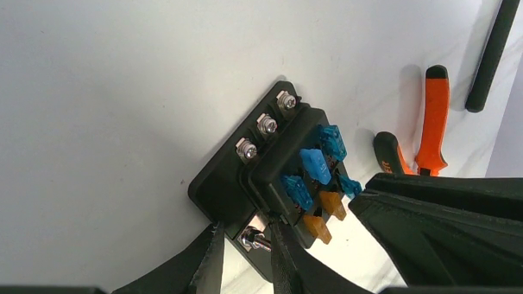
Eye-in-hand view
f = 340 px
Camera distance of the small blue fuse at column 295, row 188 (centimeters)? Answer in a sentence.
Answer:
I'd say 14.3cm.
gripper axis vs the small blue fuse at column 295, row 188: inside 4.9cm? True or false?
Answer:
true
